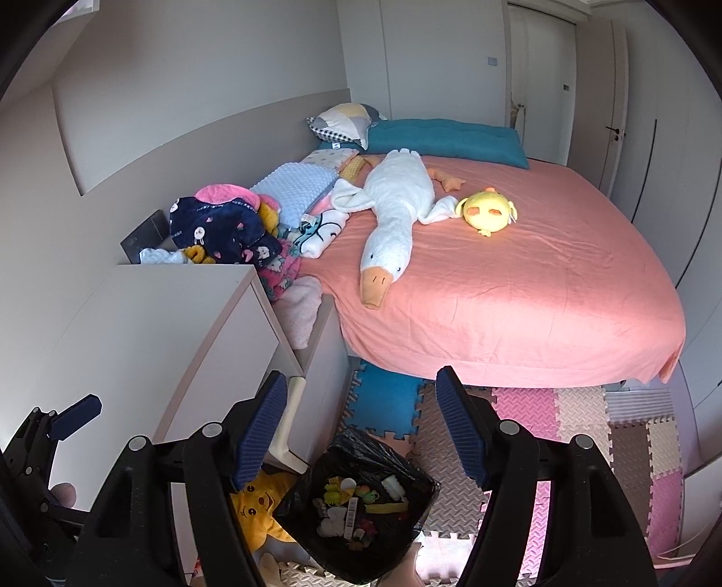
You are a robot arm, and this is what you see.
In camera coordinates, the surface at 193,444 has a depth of 7.0 cm.
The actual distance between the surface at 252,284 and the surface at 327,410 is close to 56.6 cm.
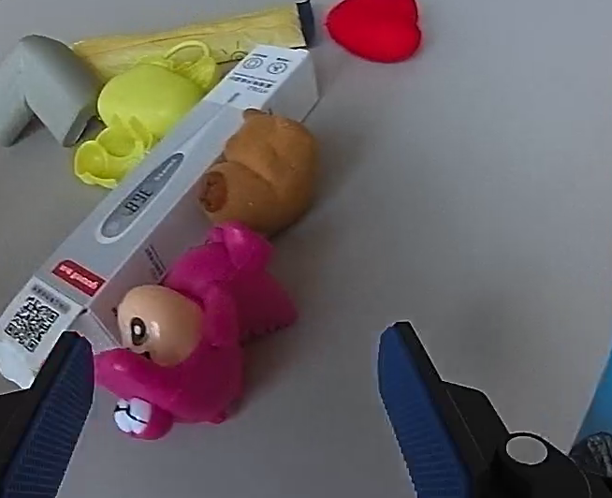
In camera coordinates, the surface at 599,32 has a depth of 26.0 cm.
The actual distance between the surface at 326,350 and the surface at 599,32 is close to 22.3 cm.
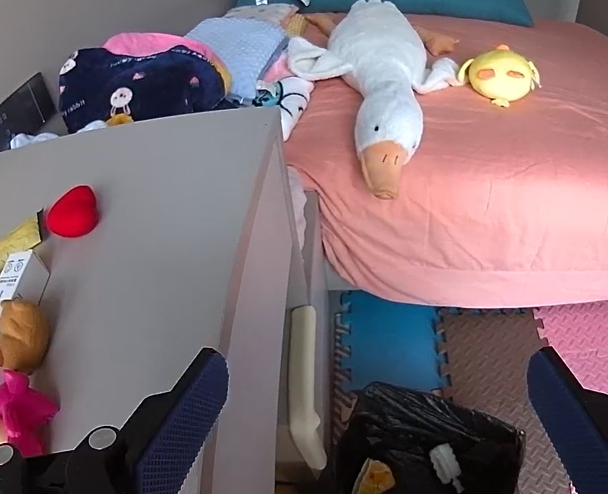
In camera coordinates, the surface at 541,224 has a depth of 78.5 cm.
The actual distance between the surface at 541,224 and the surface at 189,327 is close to 82.2 cm.
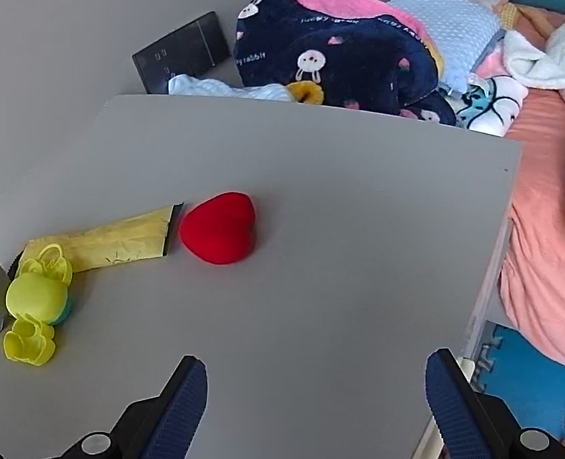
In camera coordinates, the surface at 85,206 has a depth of 32.7 cm.
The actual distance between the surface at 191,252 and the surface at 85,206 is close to 14.2 cm.
